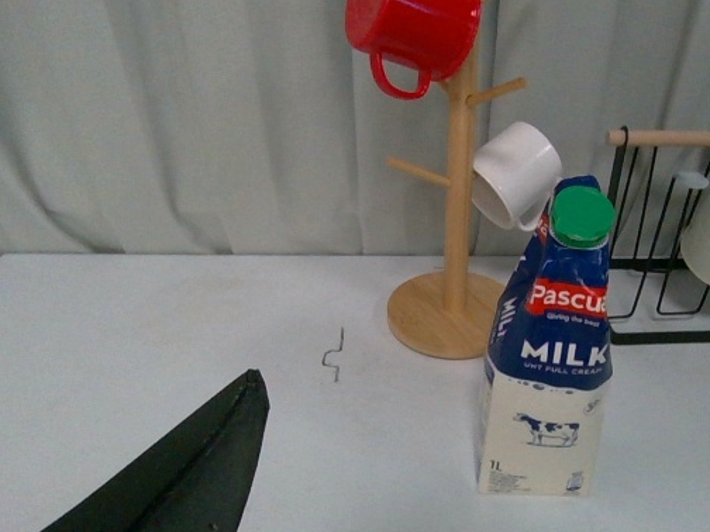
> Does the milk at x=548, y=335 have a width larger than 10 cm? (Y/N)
N
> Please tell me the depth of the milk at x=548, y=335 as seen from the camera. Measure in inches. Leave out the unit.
11.5
